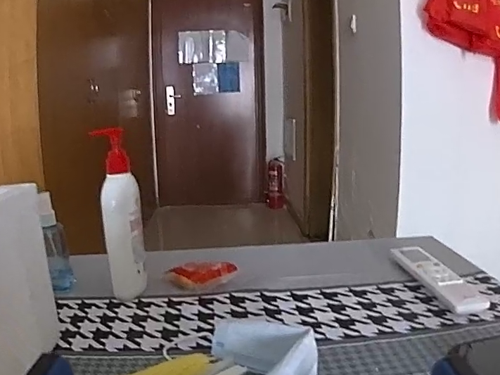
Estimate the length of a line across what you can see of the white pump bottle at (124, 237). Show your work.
Physical span ≈ 19.9 cm
Edge pixels: (111, 127), (132, 298)
Apparent span = sqrt((132 - 111)^2 + (298 - 127)^2) = 172 px
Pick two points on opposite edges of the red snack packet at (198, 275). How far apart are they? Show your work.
Physical span ≈ 8.1 cm
Edge pixels: (168, 275), (232, 275)
Apparent span = 232 - 168 = 64 px
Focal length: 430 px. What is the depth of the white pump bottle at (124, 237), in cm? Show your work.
Distance from the camera = focal length * physical span / apparent span = 430 * 19.9 / 172 = 49.8 cm
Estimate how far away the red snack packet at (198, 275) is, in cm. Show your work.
Distance from the camera = focal length * physical span / apparent span = 430 * 8.1 / 64 = 54.4 cm
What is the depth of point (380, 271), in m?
0.552
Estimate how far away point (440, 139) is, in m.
1.378
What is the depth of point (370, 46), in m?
1.569
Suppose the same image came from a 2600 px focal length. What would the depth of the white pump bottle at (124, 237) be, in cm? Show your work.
Distance from the camera = focal length * physical span / apparent span = 2600 * 19.9 / 172 = 300.8 cm
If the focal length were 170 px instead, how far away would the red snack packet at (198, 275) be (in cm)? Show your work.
Distance from the camera = focal length * physical span / apparent span = 170 * 8.1 / 64 = 21.5 cm
